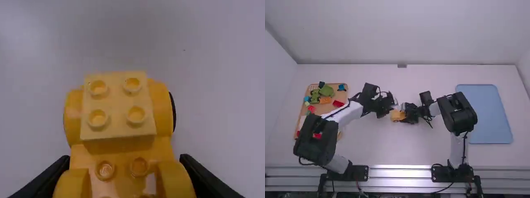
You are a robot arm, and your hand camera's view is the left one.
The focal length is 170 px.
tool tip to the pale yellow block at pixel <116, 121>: 3.4 centimetres
